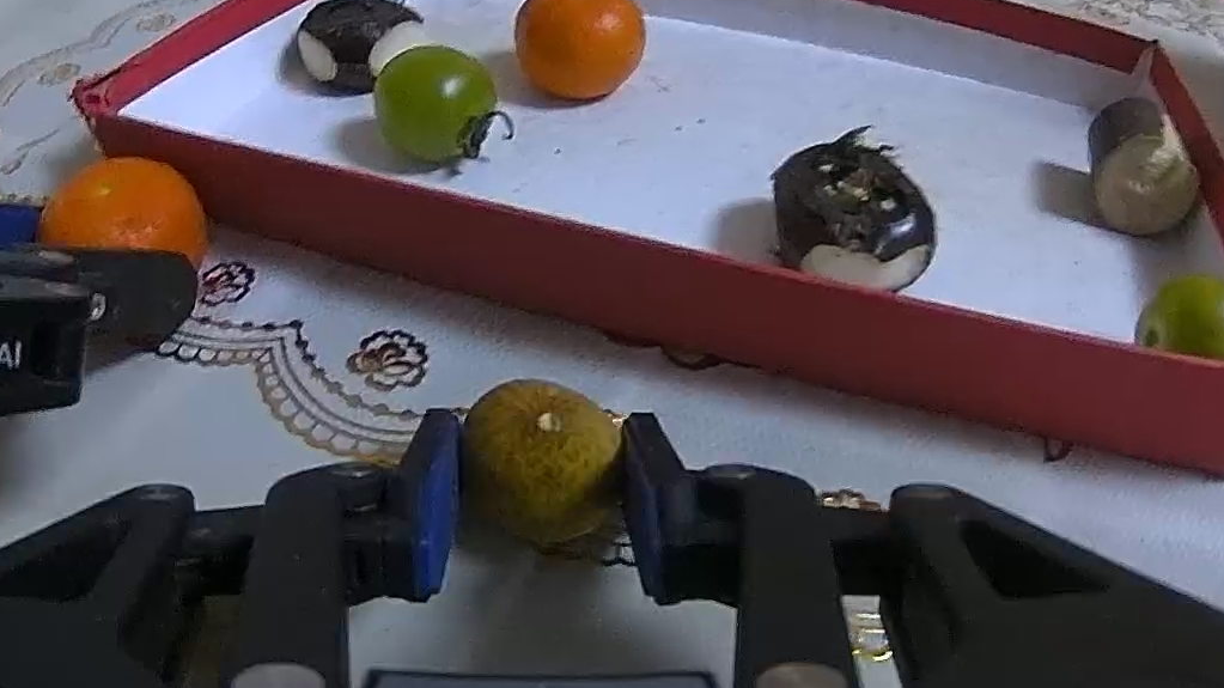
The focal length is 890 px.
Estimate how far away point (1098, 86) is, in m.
0.289
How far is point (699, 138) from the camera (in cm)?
27.2
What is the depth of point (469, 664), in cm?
13.5
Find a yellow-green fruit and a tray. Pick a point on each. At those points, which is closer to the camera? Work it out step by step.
Yellow-green fruit: pixel (541, 446), depth ≈ 12.9 cm
Tray: pixel (887, 47), depth ≈ 31.7 cm
Depths: 12.9 < 31.7
Answer: yellow-green fruit
